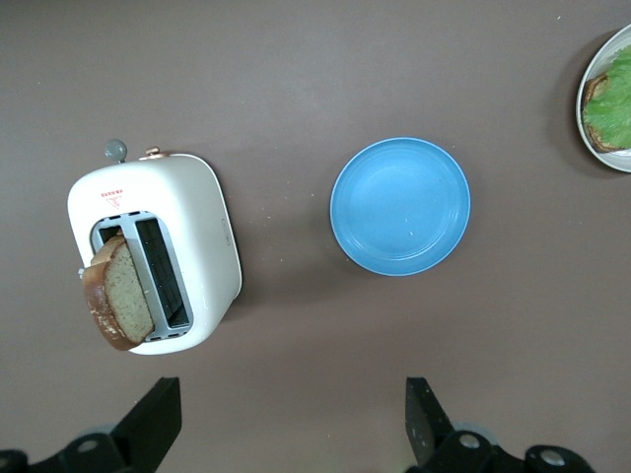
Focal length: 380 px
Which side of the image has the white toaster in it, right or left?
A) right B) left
B
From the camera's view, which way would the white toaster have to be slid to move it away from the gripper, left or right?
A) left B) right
A
